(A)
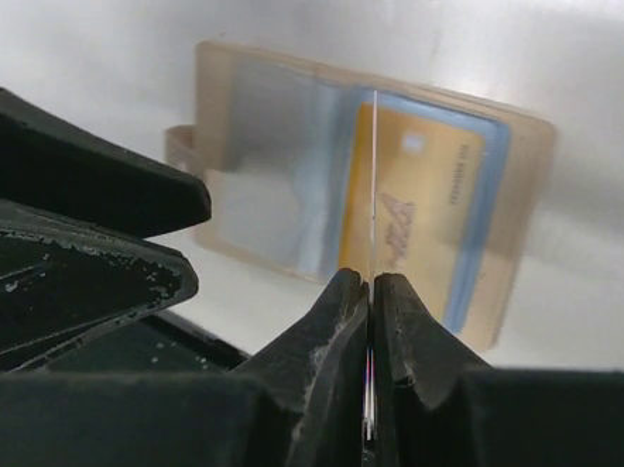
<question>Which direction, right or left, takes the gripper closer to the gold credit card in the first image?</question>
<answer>Right</answer>
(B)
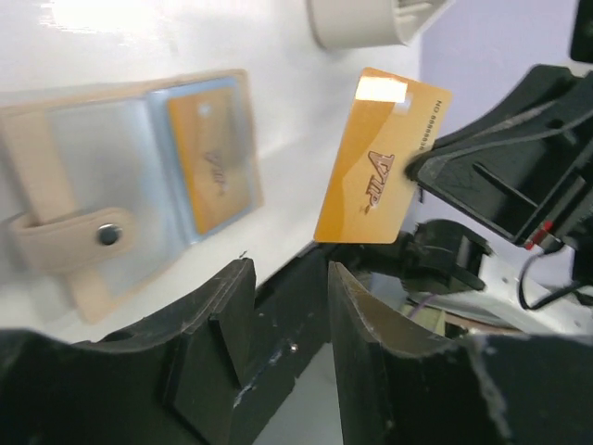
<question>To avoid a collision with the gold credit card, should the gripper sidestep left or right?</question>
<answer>Left</answer>
